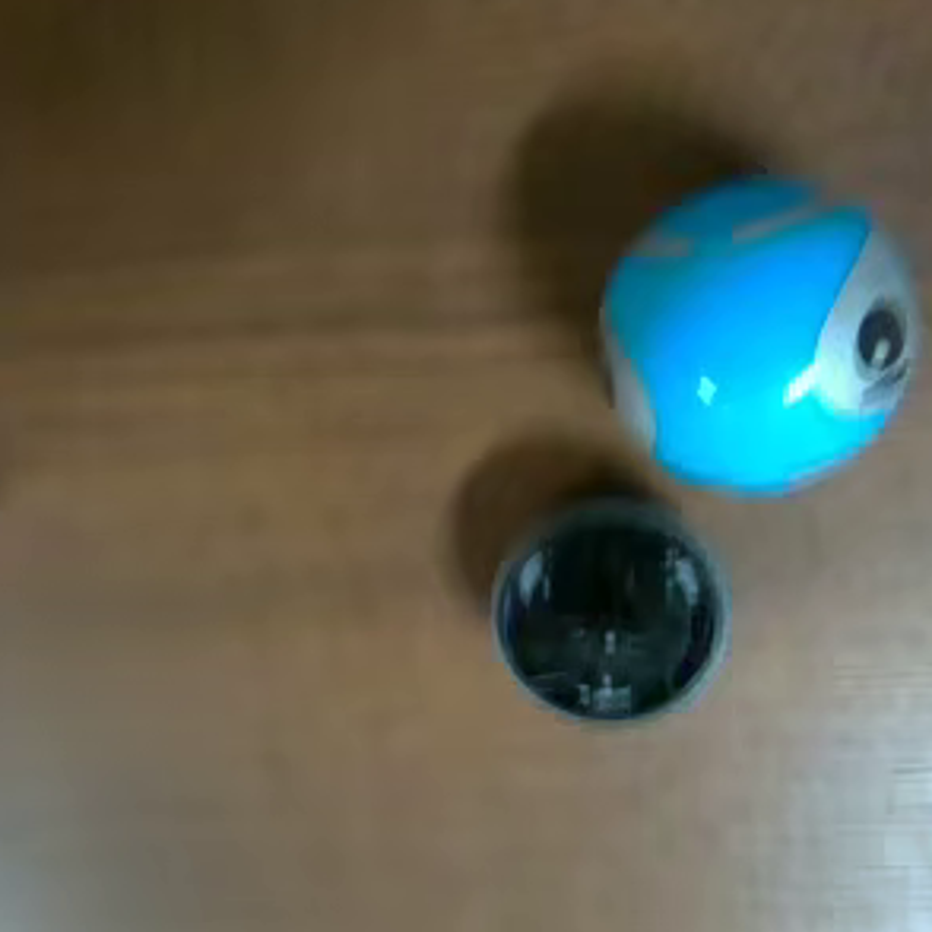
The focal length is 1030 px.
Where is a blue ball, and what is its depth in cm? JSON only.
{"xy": [762, 318], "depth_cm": 18.2}
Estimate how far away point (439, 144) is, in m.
0.238
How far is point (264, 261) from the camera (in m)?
0.249
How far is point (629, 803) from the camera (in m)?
0.263
